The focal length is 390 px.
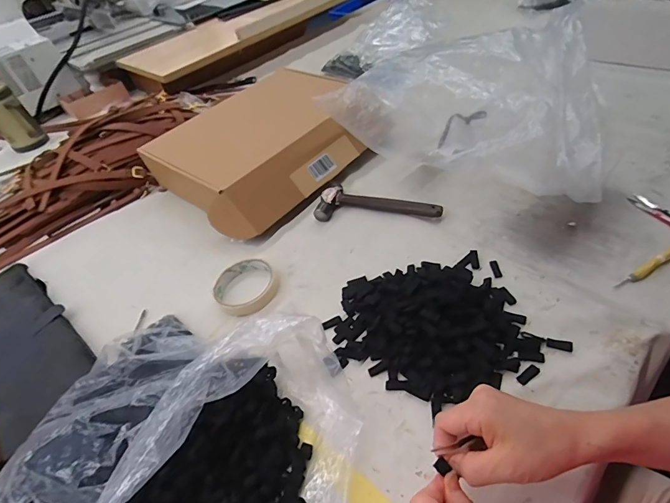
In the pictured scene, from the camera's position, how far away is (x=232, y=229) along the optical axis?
0.620m

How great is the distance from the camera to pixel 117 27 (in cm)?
139.6

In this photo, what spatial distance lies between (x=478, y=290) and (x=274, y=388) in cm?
26.0

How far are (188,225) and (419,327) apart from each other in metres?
0.445

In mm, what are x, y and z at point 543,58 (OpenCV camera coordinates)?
(367, -338, 649)

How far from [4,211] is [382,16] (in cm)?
102.7

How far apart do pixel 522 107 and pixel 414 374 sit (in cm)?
41.7

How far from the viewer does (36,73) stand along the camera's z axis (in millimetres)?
1231

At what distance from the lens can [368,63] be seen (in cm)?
101.8

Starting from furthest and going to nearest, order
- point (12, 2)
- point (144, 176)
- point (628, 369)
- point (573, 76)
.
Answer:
point (12, 2) > point (144, 176) > point (573, 76) > point (628, 369)

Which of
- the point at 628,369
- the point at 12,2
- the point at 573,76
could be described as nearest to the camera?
the point at 628,369

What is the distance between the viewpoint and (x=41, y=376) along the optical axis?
0.503 m

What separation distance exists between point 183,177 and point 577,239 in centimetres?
60.9

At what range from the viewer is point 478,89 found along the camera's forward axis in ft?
1.875

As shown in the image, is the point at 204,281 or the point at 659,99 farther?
the point at 659,99

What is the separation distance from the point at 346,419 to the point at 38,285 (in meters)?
0.550

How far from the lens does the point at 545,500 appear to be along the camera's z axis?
12.23 inches

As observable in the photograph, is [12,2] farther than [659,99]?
Yes

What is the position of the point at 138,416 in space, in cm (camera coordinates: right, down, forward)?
(-17.8, 15.1, 38.2)

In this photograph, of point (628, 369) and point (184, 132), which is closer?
point (628, 369)

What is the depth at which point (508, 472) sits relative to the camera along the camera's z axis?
25.5cm

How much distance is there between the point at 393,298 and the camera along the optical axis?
0.470 m

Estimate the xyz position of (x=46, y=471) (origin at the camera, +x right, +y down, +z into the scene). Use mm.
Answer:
(-238, 183, 356)
